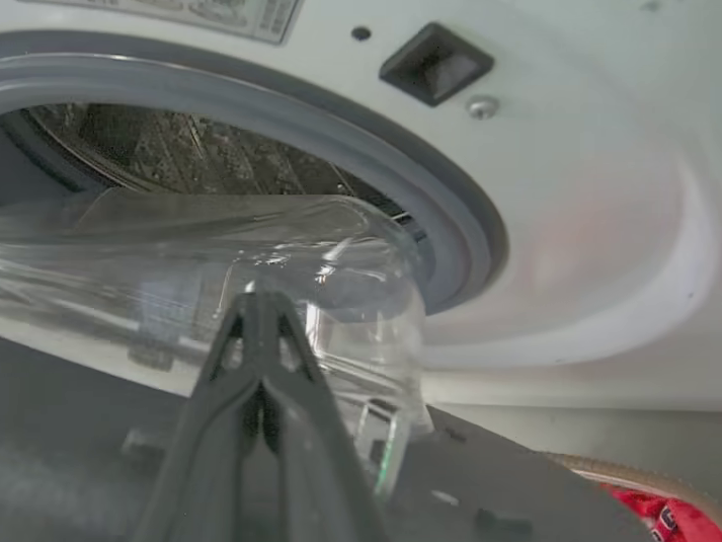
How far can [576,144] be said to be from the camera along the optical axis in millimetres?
174

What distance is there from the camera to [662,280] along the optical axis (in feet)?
0.82

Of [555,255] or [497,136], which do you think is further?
[555,255]

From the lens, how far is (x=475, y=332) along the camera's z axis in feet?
1.25

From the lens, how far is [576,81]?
144mm

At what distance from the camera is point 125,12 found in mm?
135

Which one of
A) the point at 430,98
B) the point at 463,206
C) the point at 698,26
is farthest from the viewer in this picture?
the point at 463,206

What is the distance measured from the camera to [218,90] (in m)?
0.17

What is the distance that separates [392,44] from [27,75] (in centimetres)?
12.9

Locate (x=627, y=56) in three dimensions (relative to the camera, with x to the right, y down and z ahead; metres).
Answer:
(0.058, -0.048, 0.126)

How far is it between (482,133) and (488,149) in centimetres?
1.0

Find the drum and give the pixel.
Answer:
[174, 148]

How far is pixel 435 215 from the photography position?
224mm

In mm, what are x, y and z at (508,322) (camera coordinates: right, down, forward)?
(94, 34, 355)

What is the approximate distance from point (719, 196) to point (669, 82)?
2.40 inches

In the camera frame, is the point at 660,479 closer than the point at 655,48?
No

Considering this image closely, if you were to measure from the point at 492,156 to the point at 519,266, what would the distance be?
0.323ft

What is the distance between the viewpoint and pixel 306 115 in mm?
175
